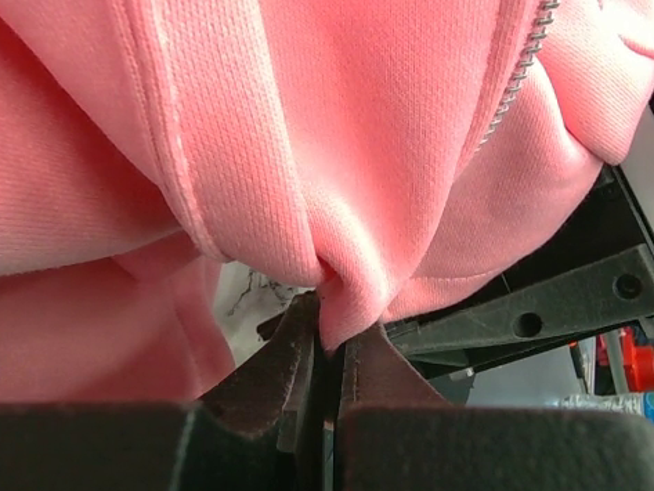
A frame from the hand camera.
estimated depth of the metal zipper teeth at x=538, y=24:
8cm
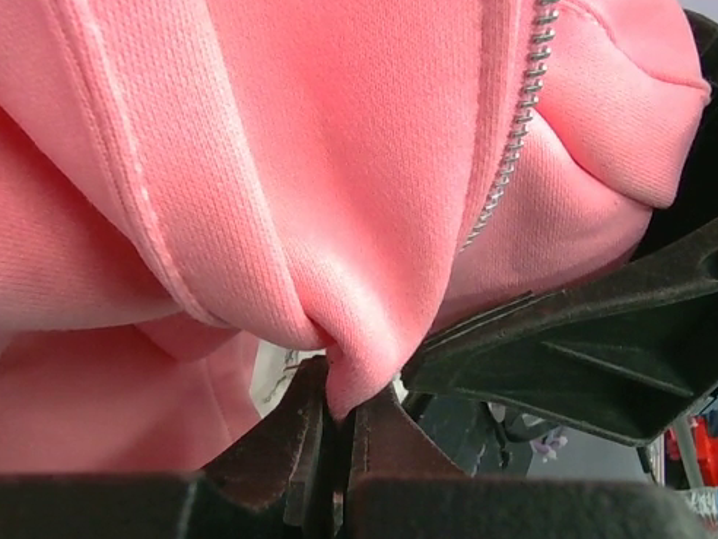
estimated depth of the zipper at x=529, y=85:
9cm
